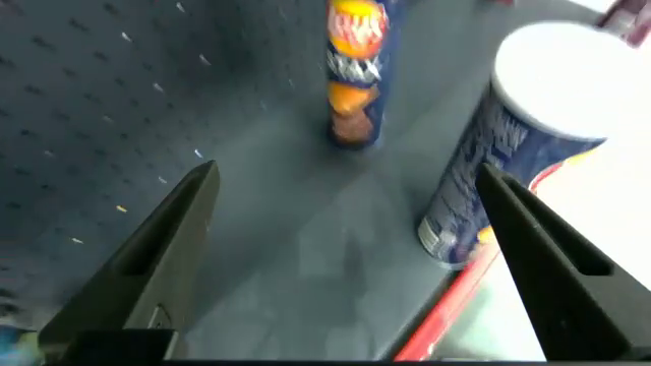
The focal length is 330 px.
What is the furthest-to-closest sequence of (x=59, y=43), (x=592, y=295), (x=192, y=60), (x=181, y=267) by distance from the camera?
(x=192, y=60) → (x=59, y=43) → (x=181, y=267) → (x=592, y=295)

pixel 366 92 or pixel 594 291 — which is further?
pixel 366 92

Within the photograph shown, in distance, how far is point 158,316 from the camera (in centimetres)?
7.9

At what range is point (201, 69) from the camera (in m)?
0.344

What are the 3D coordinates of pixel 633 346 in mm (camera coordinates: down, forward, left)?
(29, 61, -57)

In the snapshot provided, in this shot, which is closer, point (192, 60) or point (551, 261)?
point (551, 261)

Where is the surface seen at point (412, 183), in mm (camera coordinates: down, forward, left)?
(-6, 364, -98)

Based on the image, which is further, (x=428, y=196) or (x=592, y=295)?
(x=428, y=196)

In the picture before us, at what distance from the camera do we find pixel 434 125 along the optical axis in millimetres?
399

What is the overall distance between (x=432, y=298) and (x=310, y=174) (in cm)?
18.1

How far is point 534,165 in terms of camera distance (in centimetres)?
18.1

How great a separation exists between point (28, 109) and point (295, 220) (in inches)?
9.42

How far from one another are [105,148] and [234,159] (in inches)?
5.18

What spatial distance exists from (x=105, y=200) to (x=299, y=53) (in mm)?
277

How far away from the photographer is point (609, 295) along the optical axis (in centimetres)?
7.0

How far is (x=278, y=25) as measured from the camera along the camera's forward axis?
37.7 cm

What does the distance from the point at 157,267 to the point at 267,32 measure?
0.354 meters

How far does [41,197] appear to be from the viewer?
296 millimetres

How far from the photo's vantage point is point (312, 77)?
446 millimetres

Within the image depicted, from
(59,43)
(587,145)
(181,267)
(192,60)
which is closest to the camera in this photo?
(181,267)

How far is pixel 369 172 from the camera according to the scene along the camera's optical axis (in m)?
0.375

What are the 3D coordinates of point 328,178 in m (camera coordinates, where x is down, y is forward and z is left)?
(-0.012, 0.376, -0.005)
